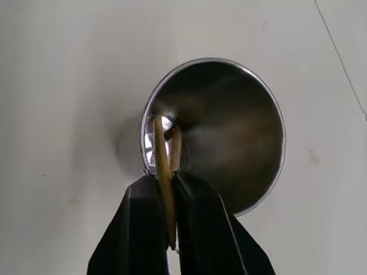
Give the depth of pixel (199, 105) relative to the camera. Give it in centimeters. Approximately 15.2 centimeters.
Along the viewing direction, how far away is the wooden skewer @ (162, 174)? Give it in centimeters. Approximately 9.6 centimeters.
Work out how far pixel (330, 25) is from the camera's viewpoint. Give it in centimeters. Roughly 29.7 centimeters.
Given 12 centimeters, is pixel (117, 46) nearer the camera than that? No
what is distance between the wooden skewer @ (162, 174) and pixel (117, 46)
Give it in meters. Straight line: 0.125 meters.
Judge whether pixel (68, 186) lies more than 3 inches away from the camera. Yes
